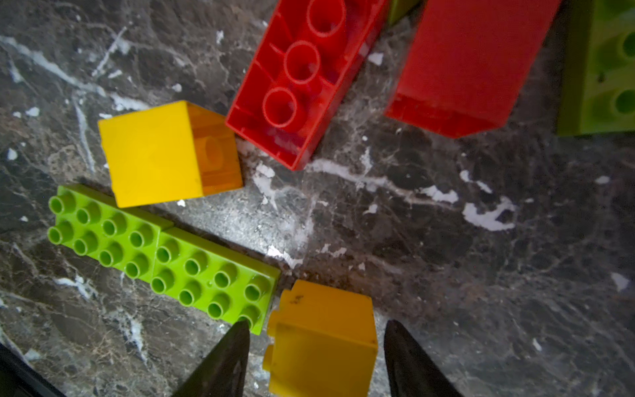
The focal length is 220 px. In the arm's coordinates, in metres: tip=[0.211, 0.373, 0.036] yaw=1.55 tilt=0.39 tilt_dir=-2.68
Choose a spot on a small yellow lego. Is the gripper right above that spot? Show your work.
Small yellow lego: at (323, 340)
Where the gripper would land: (312, 332)
Gap right in the picture: about 0.006 m
Gap up in the picture: about 0.007 m (as if seen from straight overhead; perspective puts the point's pixel below the landing spot)
Picture right, in the arm's axes = (cos(yaw), sin(yaw)) = (cos(1.55), sin(1.55)) = (0.021, 1.000)
Picture up, in the arm's axes = (-sin(yaw), cos(yaw)) = (-1.000, 0.021)
Move = gap right * picture right + gap up * picture up = 0.006 * (0.021, 1.000) + 0.007 * (-1.000, 0.021) = (-0.007, 0.006) m
Target = tip + move = (0.211, 0.373) + (-0.007, 0.006) = (0.204, 0.379) m
Distance to move = sqrt((-0.007)^2 + 0.006^2) = 0.009 m
Lined up (within 0.02 m)? 0.009 < 0.02, so yes
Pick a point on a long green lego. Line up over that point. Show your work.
Long green lego: at (161, 254)
Where the gripper would land: (312, 332)
Gap right in the picture: about -0.079 m
Gap up in the picture: about 0.025 m
Picture right, in the arm's axes = (cos(yaw), sin(yaw)) = (cos(1.55), sin(1.55)) = (0.021, 1.000)
Picture up, in the arm's axes = (-sin(yaw), cos(yaw)) = (-1.000, 0.021)
Move = gap right * picture right + gap up * picture up = -0.079 * (0.021, 1.000) + 0.025 * (-1.000, 0.021) = (-0.027, -0.078) m
Target = tip + move = (0.211, 0.373) + (-0.027, -0.078) = (0.184, 0.295) m
Distance to move = sqrt((-0.027)^2 + (-0.078)^2) = 0.083 m
Lined up to begin with (within 0.02 m)? 0.083 >= 0.02, so no
